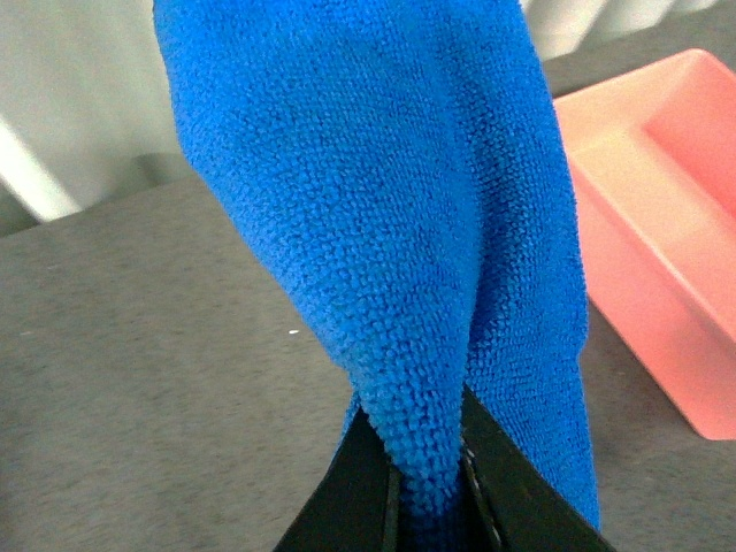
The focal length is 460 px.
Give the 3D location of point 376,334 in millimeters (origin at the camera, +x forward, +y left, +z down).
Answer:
(70, -1, 8)

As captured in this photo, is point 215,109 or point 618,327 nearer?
point 215,109

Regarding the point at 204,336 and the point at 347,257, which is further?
the point at 204,336

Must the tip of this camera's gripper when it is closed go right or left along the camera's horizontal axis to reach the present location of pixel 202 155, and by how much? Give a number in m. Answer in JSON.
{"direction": "left", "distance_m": 0.043}

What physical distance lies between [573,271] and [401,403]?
0.08 meters

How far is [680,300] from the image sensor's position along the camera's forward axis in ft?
1.16

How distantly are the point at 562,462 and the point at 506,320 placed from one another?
0.129ft

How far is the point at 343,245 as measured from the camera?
76 millimetres

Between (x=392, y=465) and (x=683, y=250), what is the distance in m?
0.55

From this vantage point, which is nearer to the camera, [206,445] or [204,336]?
[206,445]

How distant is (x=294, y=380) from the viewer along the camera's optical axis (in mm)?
383

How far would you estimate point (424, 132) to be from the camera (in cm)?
10.3

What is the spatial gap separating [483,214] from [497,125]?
0.98 inches

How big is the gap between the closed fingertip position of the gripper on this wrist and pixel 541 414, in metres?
0.04

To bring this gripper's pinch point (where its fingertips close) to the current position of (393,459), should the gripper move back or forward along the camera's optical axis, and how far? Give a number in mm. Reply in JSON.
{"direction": "back", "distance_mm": 35}

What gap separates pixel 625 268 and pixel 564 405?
324mm

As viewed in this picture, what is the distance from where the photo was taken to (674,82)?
1.684 feet

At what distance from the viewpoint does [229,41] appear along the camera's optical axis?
0.334 feet

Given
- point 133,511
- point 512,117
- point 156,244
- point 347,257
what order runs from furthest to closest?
point 156,244 → point 133,511 → point 512,117 → point 347,257

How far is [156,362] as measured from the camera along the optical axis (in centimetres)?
37.5

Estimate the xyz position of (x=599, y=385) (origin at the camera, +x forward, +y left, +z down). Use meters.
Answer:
(0.410, -0.209, 0.093)

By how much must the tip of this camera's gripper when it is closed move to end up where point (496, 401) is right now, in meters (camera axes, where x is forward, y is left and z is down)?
(0.003, -0.021, 0.006)

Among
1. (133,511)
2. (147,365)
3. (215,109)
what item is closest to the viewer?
(215,109)

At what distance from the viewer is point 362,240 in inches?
3.04

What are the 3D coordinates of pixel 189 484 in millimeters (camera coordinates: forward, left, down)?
(336, 132, 149)

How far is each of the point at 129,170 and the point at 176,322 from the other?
161mm

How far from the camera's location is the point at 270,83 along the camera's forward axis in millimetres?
95
